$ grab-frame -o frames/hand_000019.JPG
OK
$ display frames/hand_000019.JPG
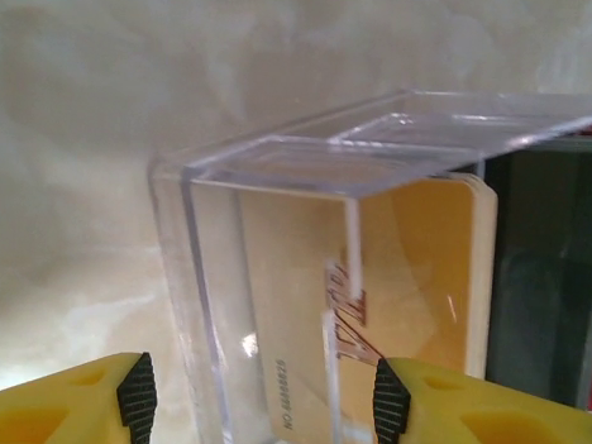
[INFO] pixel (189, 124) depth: 5 inches
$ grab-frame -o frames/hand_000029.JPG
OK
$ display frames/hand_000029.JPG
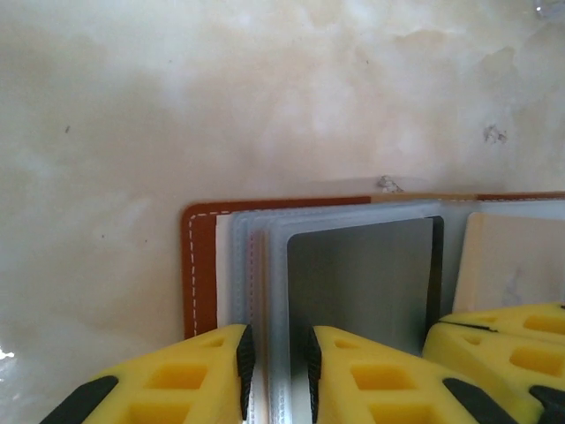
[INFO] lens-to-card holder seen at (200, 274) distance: 4 inches
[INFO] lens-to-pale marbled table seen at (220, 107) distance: 3 inches
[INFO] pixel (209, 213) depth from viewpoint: 4 inches
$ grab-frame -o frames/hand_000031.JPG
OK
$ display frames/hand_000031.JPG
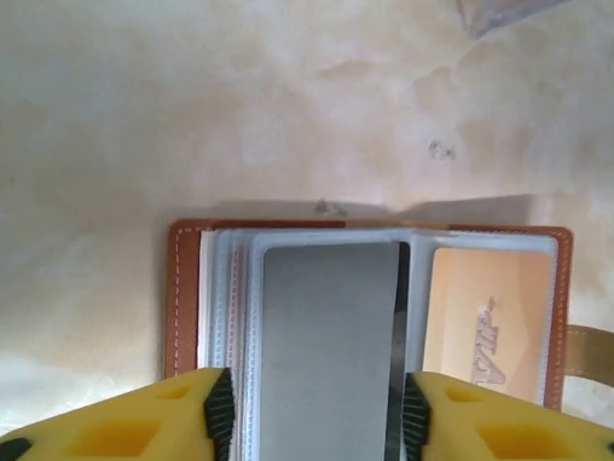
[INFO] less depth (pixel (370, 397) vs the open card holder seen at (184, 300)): the open card holder seen at (184, 300)
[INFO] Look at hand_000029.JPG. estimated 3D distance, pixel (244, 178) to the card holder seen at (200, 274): 1 inch
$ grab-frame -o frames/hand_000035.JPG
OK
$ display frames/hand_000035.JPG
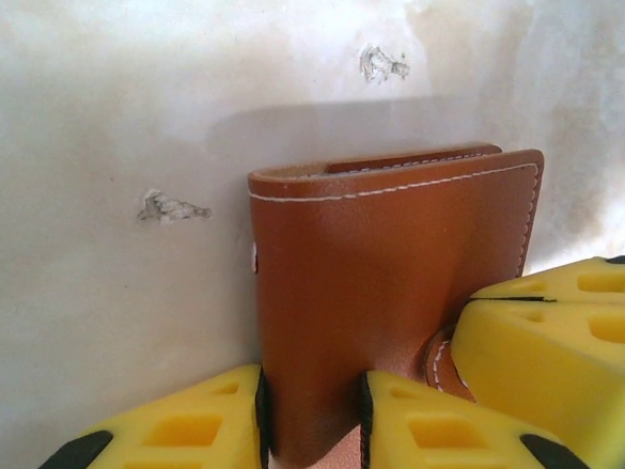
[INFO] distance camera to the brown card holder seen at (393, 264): 3 inches
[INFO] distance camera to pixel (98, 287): 3 inches
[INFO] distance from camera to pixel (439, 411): 3 inches
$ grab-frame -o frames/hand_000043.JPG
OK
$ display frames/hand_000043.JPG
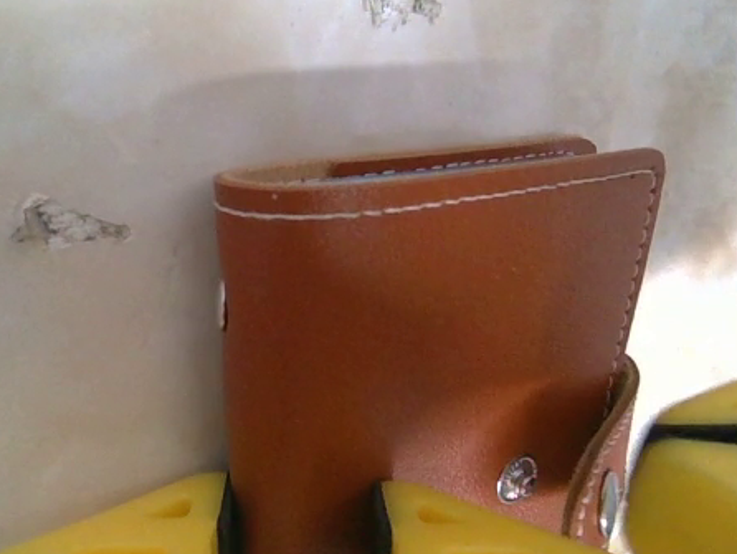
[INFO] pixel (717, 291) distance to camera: 7 inches
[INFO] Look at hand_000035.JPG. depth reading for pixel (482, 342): 3 inches
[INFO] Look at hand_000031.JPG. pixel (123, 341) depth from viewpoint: 5 inches
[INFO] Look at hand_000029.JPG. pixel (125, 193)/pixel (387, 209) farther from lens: pixel (387, 209)
